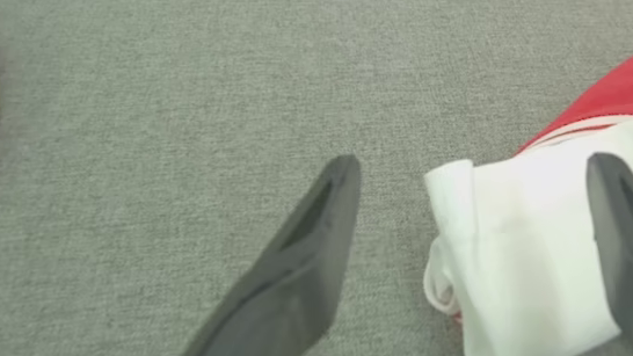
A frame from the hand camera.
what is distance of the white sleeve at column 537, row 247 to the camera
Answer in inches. 5.2
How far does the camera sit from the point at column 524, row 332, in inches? 4.8
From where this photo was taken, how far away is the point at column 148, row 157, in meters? 0.221
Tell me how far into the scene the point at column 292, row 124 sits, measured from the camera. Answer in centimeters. 22.5
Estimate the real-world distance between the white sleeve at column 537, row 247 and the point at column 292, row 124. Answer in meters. 0.118
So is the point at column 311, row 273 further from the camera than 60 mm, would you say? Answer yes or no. yes
